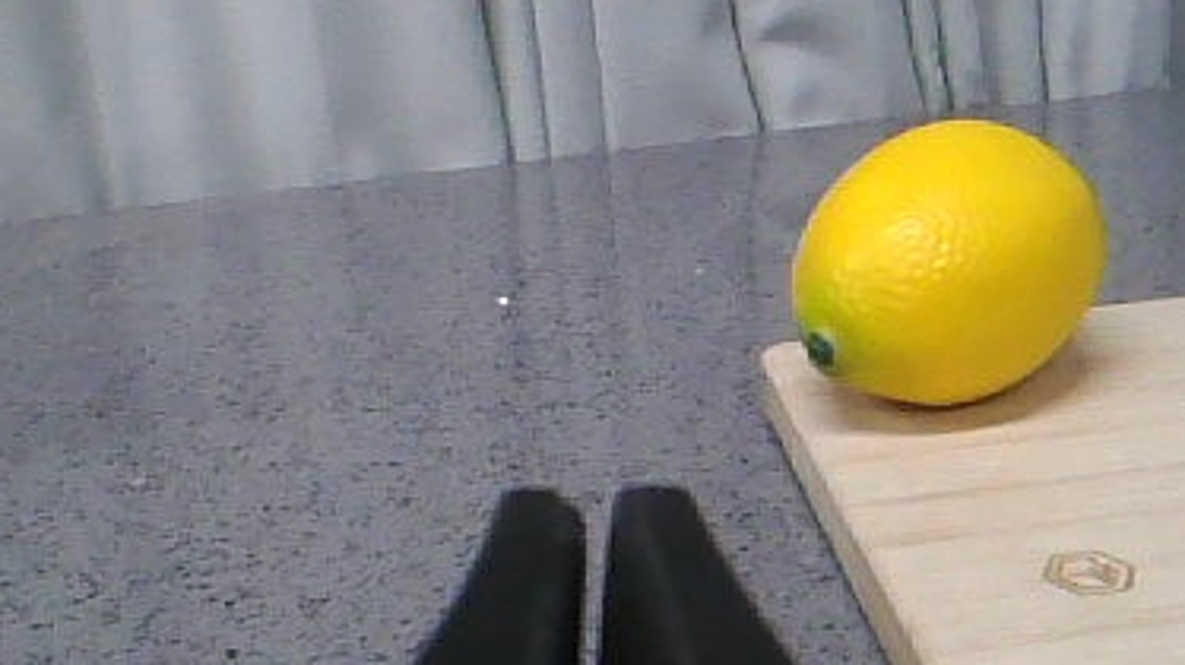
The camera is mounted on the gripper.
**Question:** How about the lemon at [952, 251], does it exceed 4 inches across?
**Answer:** no

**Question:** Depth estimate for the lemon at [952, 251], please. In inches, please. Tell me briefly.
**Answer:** About 14.1 inches.

